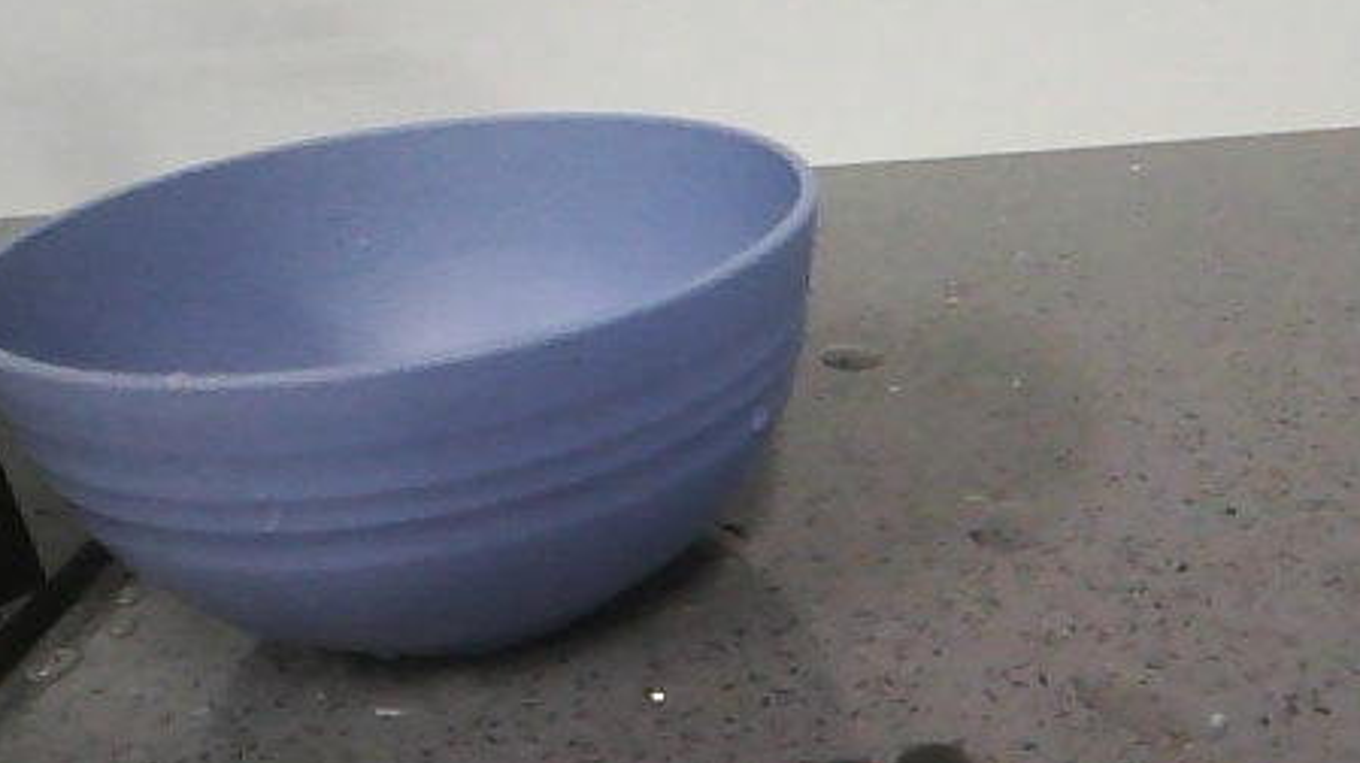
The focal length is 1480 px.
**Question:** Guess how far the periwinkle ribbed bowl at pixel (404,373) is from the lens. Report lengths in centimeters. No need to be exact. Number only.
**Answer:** 20

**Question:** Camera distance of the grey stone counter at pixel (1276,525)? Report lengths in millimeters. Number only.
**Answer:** 295

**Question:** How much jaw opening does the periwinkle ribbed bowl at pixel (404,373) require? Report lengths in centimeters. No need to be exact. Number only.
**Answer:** 12

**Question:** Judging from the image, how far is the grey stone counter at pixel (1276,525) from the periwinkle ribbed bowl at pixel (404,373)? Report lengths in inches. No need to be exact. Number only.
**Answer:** 7

